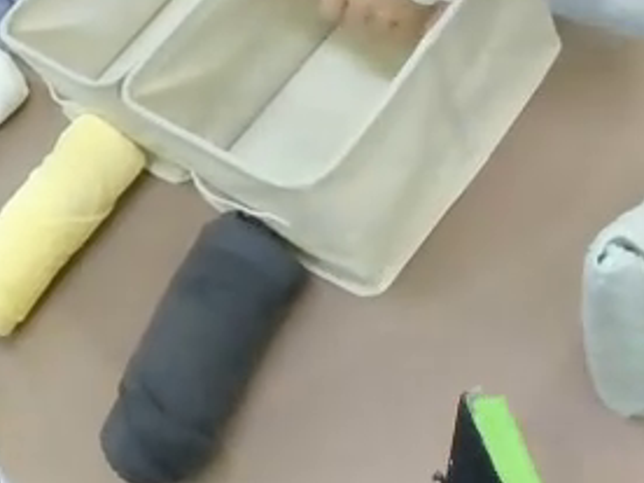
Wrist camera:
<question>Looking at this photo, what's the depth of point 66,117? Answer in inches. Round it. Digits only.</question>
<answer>34</answer>
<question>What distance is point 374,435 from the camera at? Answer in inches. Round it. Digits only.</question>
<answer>23</answer>
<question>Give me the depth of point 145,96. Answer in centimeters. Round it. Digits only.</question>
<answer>66</answer>
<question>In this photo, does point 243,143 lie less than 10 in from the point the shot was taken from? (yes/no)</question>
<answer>no</answer>
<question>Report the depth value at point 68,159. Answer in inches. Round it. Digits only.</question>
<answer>28</answer>
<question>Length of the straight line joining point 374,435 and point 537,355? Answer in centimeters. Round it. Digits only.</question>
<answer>12</answer>
